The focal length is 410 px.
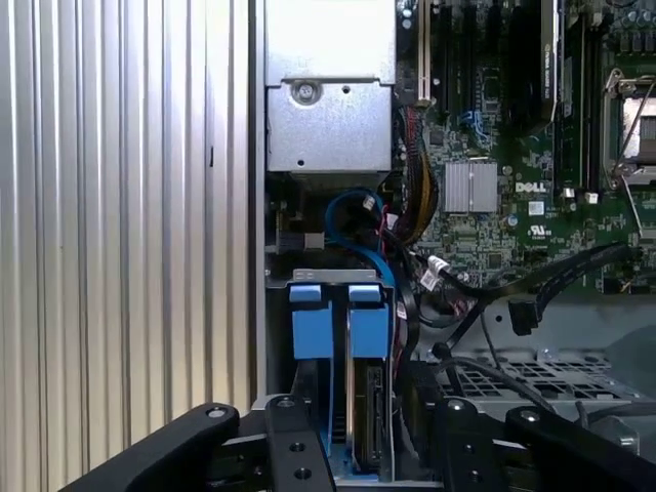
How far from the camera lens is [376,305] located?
21.8 centimetres

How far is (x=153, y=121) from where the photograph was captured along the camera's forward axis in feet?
1.208

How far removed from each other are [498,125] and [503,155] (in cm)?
2.6

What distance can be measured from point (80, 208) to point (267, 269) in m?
0.245

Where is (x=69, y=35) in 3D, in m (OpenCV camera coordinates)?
(-0.238, -0.197, 0.367)

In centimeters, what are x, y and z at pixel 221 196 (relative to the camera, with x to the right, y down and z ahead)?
(-9.8, -5.0, 37.1)

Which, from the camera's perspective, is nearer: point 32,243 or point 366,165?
point 366,165

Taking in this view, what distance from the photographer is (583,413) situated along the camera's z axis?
24.7cm

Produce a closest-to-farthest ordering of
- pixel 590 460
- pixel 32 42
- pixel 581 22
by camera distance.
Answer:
pixel 590 460 → pixel 581 22 → pixel 32 42

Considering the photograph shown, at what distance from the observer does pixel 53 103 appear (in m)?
0.367

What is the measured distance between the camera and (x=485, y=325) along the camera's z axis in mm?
362

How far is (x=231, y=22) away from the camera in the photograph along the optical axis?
36.8 cm

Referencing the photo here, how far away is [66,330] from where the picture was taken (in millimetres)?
371

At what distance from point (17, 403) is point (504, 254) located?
46.6 cm

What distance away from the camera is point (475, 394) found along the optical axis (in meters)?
0.291

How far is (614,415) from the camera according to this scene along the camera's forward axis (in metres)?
0.234

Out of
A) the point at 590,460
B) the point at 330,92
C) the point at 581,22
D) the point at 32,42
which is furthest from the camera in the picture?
the point at 32,42

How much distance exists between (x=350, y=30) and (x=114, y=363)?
344mm

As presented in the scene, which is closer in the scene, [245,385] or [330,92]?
[330,92]

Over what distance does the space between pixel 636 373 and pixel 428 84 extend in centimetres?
26.9

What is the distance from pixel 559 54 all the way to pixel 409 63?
11.4 centimetres

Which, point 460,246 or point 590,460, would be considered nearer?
point 590,460

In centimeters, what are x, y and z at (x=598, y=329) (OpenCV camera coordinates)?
(24.5, 7.2, 36.5)
